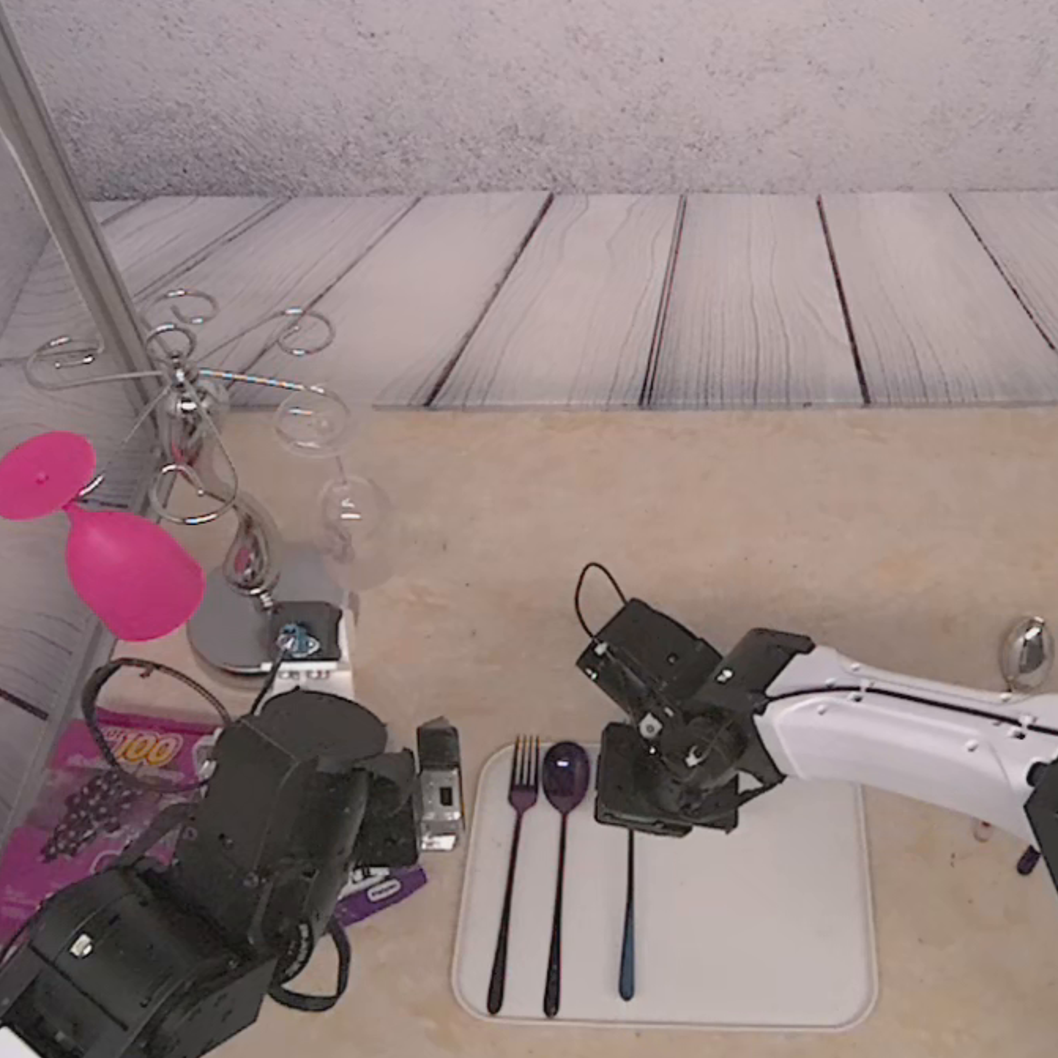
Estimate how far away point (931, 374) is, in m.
1.242
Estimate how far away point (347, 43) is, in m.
0.975
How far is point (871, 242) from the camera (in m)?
1.117
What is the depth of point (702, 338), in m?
1.203
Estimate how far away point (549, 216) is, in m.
1.097
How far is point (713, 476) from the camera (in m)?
1.188
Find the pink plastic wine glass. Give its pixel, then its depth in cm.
(134, 574), 87.8 cm
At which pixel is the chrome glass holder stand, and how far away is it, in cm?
(202, 412), 83.7 cm
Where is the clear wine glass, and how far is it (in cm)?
(363, 536), 95.7 cm
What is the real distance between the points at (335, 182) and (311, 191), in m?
0.026
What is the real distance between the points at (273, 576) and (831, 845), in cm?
51.2
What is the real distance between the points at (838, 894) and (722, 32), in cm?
68.6
